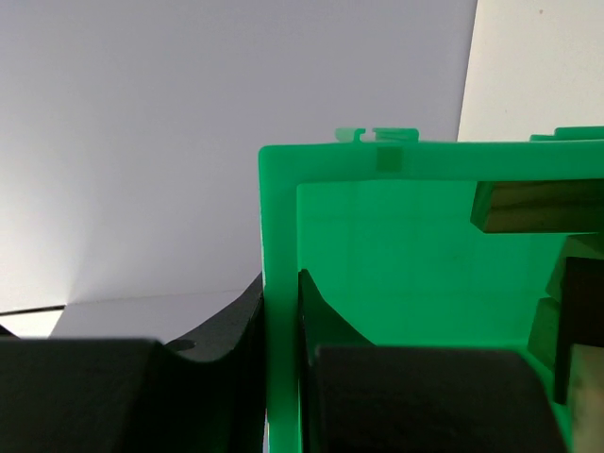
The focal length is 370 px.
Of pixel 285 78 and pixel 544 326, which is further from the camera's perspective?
pixel 285 78

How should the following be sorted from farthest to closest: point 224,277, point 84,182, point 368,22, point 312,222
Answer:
point 224,277
point 84,182
point 368,22
point 312,222

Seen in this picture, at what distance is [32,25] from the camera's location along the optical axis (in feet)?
1.379

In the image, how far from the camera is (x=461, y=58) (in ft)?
1.440

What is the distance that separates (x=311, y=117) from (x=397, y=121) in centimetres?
11.9

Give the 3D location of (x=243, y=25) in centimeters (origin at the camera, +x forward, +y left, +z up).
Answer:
(42.4, 6.6, 23.5)

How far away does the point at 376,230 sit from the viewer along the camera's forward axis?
0.615ft

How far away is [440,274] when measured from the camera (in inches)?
7.67

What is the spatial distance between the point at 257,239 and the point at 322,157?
617mm

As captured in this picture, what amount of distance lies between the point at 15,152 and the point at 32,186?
65 mm

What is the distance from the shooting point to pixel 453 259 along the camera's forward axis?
0.633 feet

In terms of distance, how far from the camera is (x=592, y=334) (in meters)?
0.167

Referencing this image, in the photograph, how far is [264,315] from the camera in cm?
9.3

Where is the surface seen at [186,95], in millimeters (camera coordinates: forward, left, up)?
(491, 153, 178)

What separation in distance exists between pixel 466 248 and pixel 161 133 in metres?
0.473

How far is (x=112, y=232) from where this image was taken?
67.9cm

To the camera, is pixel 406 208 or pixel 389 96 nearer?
pixel 406 208
